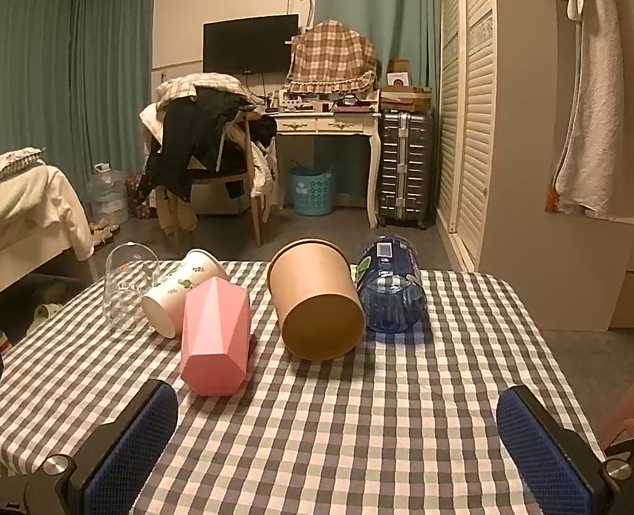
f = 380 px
Subtracting the depth of the point at (463, 234) from that of the point at (282, 62) gives 73.3cm.
In this image, the depth of the point at (181, 387) is roughly 29.8cm.
The direct distance between the point at (197, 307) and the point at (181, 387) works out to 7.0cm.
In this image, the depth of the point at (466, 194) is roughly 165.5cm.
The additional distance from the camera to the point at (37, 353), beyond the point at (46, 487), is 27.6cm.
The actual distance between the point at (46, 487) and the point at (463, 234) is close to 182.1cm.
